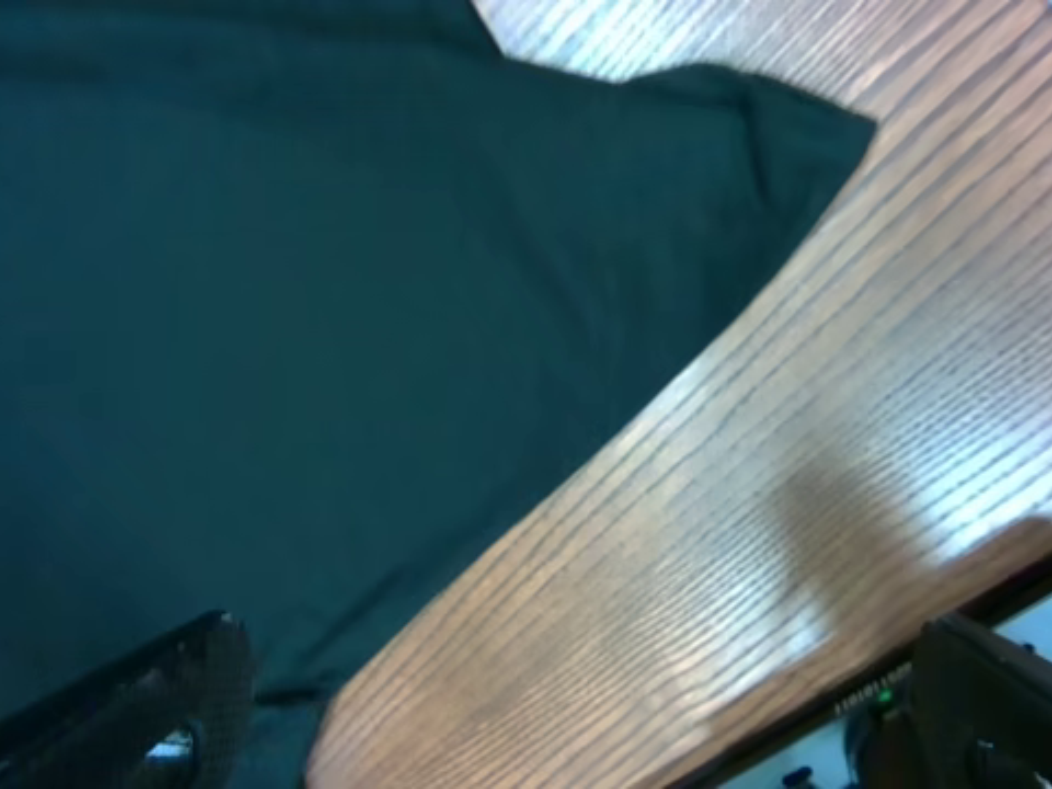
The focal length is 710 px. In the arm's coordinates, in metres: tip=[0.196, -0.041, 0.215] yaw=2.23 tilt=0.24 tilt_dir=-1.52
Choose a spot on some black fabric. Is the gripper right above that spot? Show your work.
Black fabric: at (316, 259)
Where the gripper would land: (688, 327)
Error right in the image ≈ -0.178 m
Error up in the image ≈ 0.024 m
Image right, in the arm's axes = (cos(yaw), sin(yaw)) = (cos(2.23), sin(2.23)) = (-0.612, 0.790)
Image up, in the arm's axes = (-sin(yaw), cos(yaw)) = (-0.790, -0.612)
Move = error right × image right + error up × image up = -0.178 × (-0.612, 0.790) + 0.024 × (-0.790, -0.612) = (0.090, -0.155) m
Target = tip + move = (0.196, -0.041) + (0.090, -0.155) = (0.286, -0.196) m
Length of the move = √(0.090² + (-0.155)²) = 0.179 m
Lined up (within 0.02 m)? 0.179 ≥ 0.02, so no
